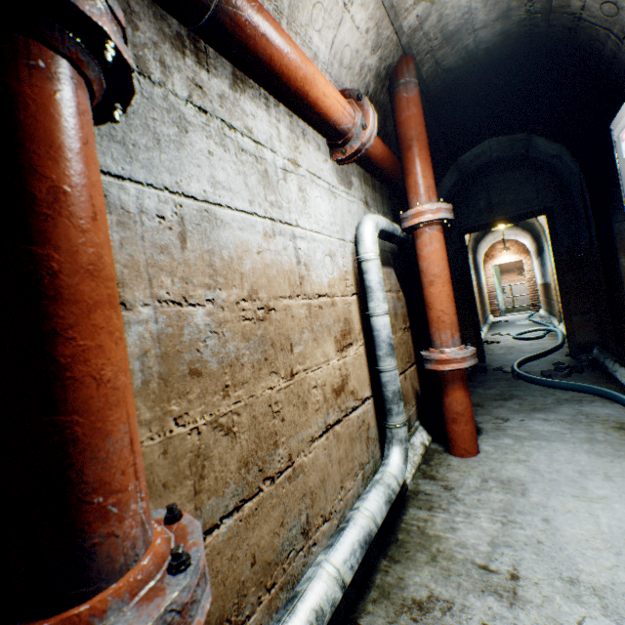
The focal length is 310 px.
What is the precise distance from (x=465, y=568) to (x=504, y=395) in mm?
2537

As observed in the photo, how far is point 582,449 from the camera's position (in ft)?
6.89

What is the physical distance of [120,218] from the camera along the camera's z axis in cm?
80

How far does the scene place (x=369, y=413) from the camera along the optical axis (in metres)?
1.87

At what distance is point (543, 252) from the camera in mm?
8375

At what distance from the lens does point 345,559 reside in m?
1.16

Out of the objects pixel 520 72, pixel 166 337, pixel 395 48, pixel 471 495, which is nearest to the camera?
pixel 166 337

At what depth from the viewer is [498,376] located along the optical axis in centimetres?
417

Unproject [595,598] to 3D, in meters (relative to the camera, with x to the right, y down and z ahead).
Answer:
(1.02, 1.03, 1.13)

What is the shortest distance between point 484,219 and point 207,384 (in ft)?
17.3

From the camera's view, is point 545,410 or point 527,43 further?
point 545,410

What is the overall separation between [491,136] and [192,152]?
14.2ft

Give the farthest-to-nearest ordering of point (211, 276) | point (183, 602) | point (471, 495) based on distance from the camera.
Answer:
point (471, 495) → point (211, 276) → point (183, 602)

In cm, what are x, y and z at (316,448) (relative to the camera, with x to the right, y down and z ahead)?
(2, 60, 137)

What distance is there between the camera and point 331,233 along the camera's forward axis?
1.78m

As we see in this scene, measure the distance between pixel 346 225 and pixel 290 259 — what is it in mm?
719

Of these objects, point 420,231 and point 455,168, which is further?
point 455,168

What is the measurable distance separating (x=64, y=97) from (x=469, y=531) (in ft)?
6.99

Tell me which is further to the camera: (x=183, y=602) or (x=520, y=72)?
(x=520, y=72)

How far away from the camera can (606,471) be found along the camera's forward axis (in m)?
1.84

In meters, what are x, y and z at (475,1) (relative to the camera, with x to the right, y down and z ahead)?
(1.09, -2.08, 2.09)

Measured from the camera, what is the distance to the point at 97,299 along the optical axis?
54 cm

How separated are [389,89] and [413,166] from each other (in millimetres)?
656
